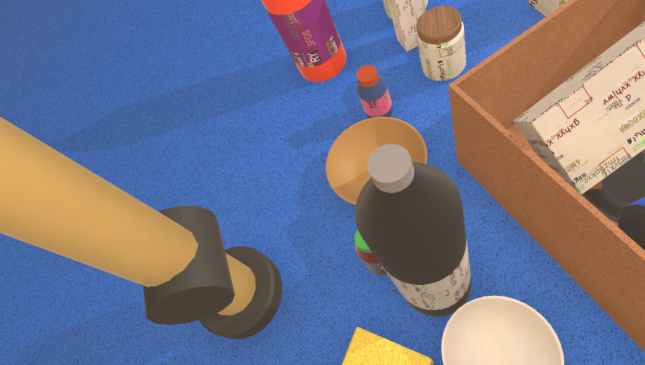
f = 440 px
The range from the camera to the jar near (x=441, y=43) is 62.0cm.
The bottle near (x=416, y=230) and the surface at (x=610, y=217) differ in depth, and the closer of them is the bottle near (x=416, y=230).
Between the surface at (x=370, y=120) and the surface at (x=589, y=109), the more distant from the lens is the surface at (x=370, y=120).
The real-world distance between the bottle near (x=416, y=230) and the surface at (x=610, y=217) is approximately 30.6cm.
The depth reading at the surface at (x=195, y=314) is 50.8cm.
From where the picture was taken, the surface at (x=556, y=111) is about 40.8cm away.
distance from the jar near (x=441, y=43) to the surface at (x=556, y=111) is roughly 25.4cm
